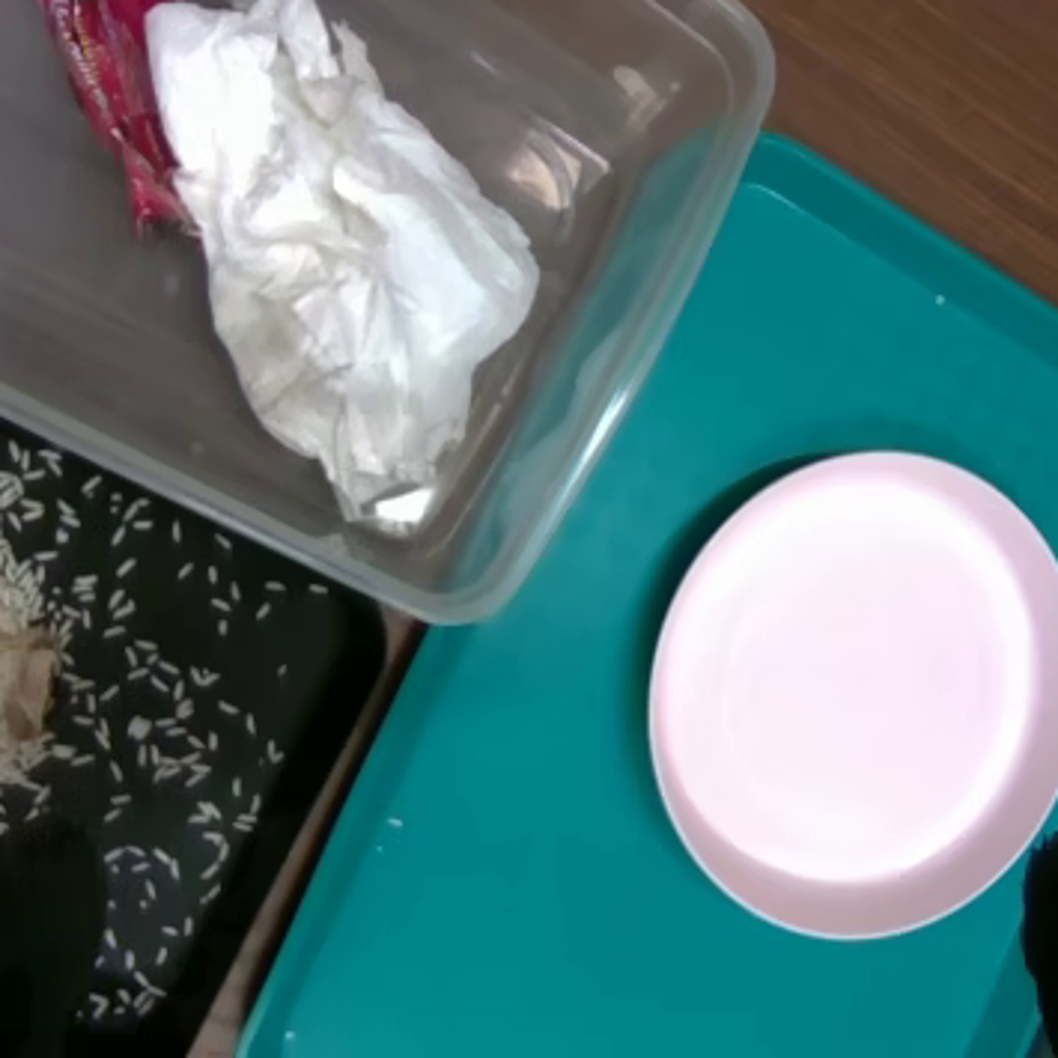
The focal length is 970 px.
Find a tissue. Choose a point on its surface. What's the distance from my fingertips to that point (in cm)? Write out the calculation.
Where the fingertips would meet: pixel (561, 867), depth ≈ 9.5 cm
Tissue: pixel (371, 263), depth ≈ 30.1 cm
Forward = object depth - fingertip depth = 30.1 - 9.5 = 20.6 cm
Right of the fingertips ≈ -6.1 cm
Down from the fingertips ≈ -11.5 cm
Straight-line distance = √(forward² + right² + down²) = √(20.6² + (-6.1)² + (-11.5)²) = 24.4 cm
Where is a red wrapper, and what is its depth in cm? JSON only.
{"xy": [105, 49], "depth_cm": 27.2}
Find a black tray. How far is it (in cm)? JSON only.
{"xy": [299, 657], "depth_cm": 33.6}
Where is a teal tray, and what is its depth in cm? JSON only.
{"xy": [517, 925], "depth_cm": 35.9}
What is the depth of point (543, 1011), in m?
0.363
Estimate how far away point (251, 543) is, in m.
0.330
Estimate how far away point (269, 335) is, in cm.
29.4
